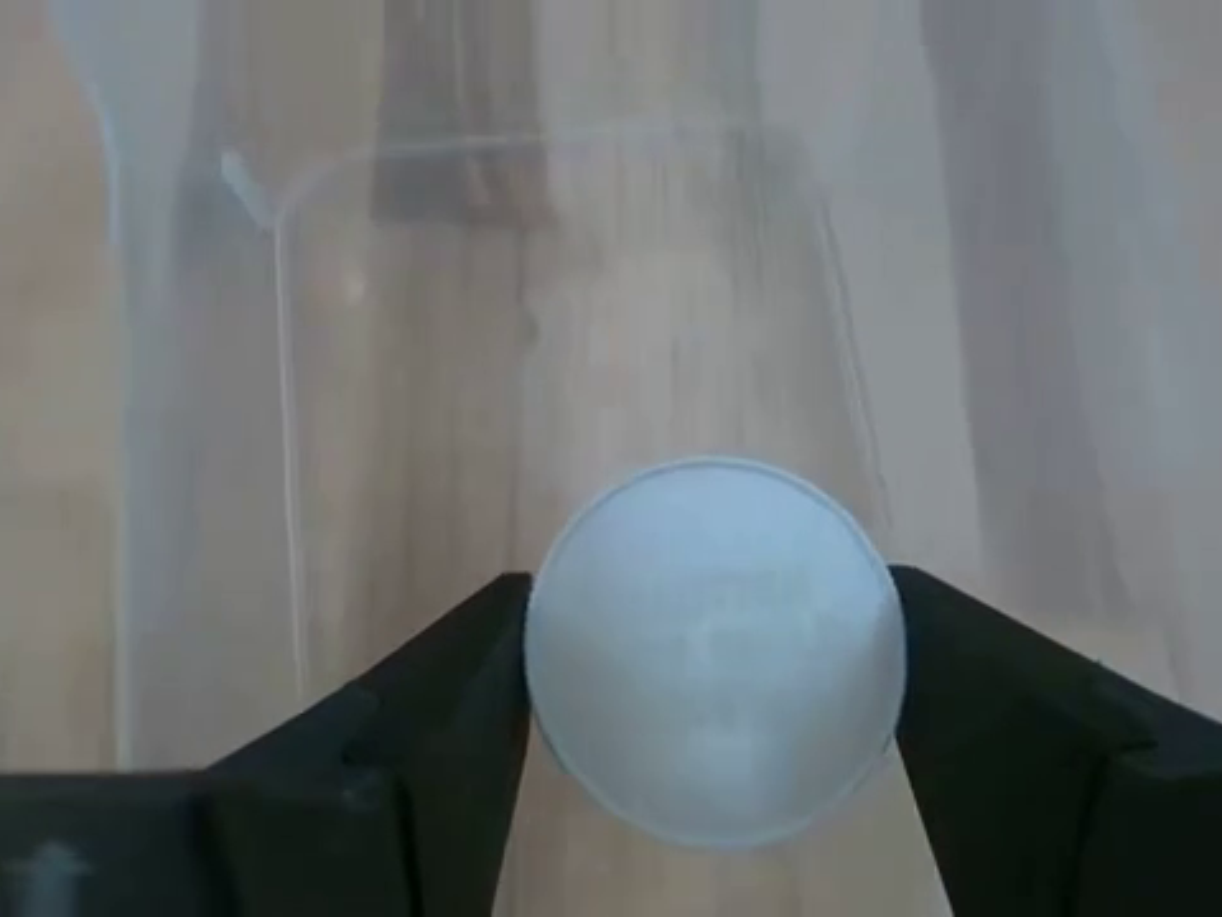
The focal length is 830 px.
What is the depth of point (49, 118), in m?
0.18
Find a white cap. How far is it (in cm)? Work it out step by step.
Pixel: (716, 625)
Opposite edges: (715, 459), (715, 846)
Span in the image = 846 - 459 = 387 px
Real span ~ 4.4 cm
Distance = focal length * real span / span in the image = 830 * 4.4 / 387 = 9.4 cm
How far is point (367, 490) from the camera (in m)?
0.17
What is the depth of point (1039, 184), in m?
0.19
